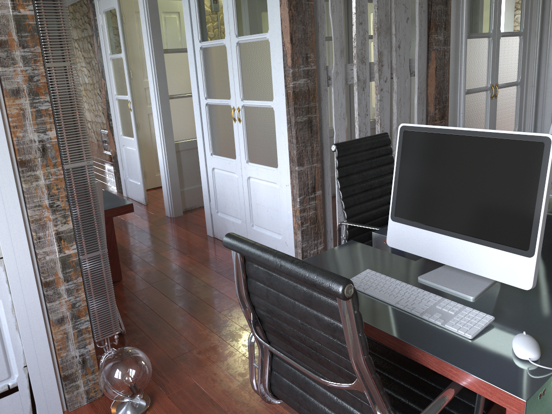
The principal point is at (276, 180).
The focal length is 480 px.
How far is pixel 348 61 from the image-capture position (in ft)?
16.2

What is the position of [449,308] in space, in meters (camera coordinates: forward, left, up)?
(1.32, -0.48, -0.35)

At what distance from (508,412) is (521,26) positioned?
3.84m

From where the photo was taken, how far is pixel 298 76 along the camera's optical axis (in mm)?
2519

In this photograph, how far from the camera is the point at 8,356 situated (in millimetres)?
1956

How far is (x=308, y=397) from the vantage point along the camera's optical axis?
4.30 feet

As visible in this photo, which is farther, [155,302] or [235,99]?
[235,99]

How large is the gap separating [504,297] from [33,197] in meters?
1.72

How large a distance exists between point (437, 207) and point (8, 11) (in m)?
1.65

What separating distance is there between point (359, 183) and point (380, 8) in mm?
1156

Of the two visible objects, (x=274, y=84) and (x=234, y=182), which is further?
(x=234, y=182)

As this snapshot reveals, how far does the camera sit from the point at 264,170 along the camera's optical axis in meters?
3.32

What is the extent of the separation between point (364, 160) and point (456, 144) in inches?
42.3

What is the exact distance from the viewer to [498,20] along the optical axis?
3759 millimetres

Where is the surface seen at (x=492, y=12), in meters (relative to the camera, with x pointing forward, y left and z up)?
(3.70, -1.68, 1.30)

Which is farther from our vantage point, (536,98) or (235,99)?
(536,98)

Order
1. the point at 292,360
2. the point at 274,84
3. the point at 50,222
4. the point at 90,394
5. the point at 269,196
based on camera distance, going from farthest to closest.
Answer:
the point at 269,196
the point at 274,84
the point at 90,394
the point at 50,222
the point at 292,360

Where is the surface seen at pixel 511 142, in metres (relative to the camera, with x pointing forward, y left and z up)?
(1.29, -0.64, 0.10)

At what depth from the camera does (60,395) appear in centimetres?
210

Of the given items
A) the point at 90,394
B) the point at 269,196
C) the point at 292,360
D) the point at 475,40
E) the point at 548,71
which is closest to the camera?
the point at 292,360

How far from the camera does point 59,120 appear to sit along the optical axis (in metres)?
1.89

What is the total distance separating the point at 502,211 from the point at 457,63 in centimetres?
239

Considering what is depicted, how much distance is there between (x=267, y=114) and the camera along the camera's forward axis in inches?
126
